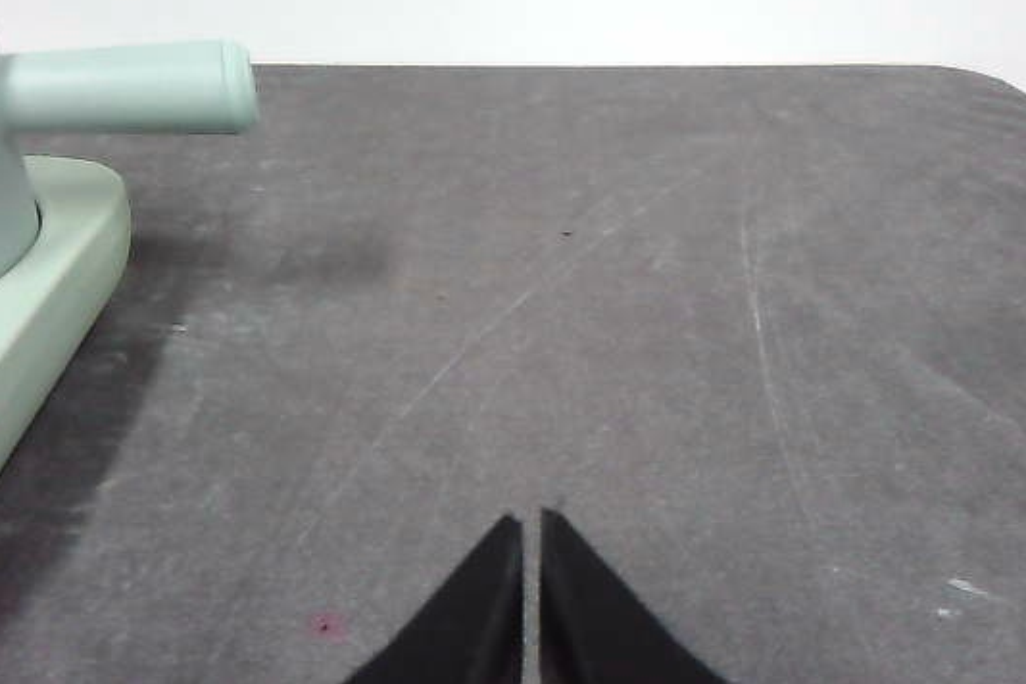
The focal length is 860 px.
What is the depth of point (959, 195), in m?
0.511
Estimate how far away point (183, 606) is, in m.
0.252
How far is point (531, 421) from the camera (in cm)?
32.7
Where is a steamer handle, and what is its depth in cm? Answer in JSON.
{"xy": [129, 83], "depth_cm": 28.8}
